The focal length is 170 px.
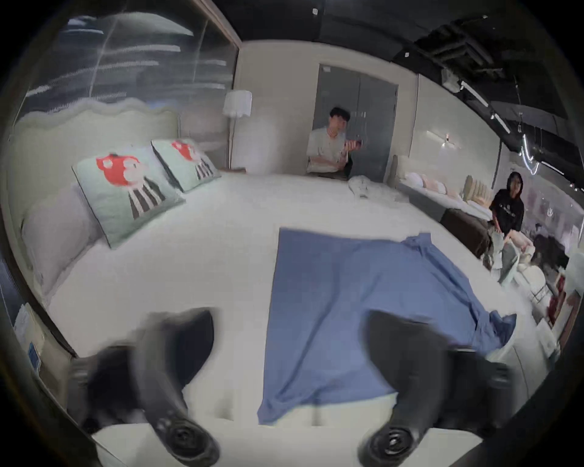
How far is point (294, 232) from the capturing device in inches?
20.86

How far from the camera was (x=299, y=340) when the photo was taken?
0.791 feet

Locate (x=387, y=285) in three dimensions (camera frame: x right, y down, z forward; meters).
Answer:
(0.221, 0.123, 0.356)

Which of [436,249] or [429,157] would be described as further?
[429,157]

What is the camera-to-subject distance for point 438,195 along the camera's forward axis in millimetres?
2023

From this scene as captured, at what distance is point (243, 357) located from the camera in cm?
20.6

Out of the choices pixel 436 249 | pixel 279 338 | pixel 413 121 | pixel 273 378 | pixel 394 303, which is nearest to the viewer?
pixel 273 378

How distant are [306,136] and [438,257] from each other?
2.654 m

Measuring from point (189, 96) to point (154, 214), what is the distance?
1.609 metres

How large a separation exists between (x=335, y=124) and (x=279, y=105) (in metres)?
1.444

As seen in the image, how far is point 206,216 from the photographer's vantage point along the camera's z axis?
58.1cm

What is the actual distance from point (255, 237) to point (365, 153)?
292.0cm

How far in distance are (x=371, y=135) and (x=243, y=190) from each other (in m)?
2.708

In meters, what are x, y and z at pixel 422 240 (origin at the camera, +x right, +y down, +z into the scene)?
(0.457, 0.024, 0.498)

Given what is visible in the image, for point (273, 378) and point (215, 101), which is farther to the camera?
point (215, 101)

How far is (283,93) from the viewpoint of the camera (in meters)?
2.169

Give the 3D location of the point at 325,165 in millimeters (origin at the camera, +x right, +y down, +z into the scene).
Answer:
(320, -669, 1612)

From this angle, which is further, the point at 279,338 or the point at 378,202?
the point at 378,202

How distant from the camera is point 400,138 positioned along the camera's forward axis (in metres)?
2.454

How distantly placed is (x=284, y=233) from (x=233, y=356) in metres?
0.371

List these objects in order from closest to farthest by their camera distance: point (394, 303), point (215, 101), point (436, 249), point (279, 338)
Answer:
1. point (279, 338)
2. point (394, 303)
3. point (436, 249)
4. point (215, 101)

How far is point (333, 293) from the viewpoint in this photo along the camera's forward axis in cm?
33.0

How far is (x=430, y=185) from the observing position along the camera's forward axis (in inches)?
88.60
